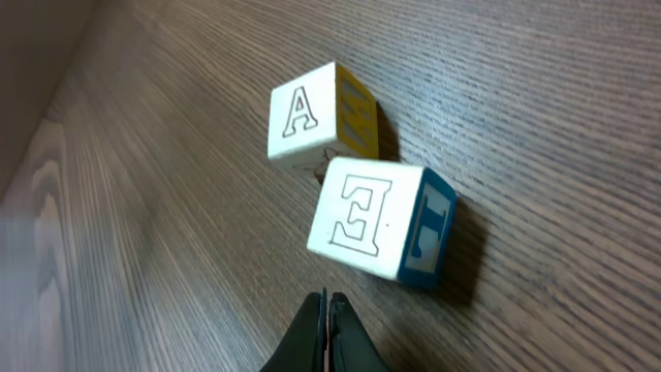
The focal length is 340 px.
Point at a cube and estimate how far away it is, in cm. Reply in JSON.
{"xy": [382, 222], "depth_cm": 8.7}
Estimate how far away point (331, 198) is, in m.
0.10
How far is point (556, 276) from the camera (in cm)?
8.7
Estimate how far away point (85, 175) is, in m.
0.32
